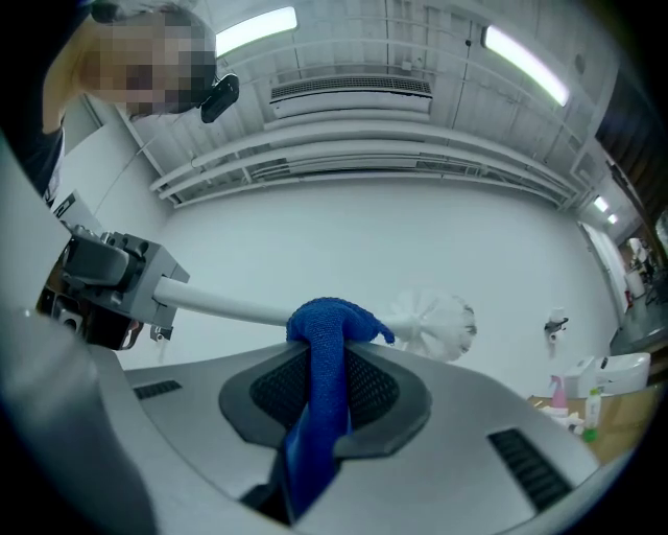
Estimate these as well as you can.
Determine the distance from the spot at <273, 201> to the spot at <419, 281>. I need it in inches.
Answer: 54.0 inches
At what distance from the camera does the spot at <419, 281> appear, in inches?
Answer: 33.5 inches
the depth at the spot at <213, 221>, in inches?
Answer: 54.1 inches
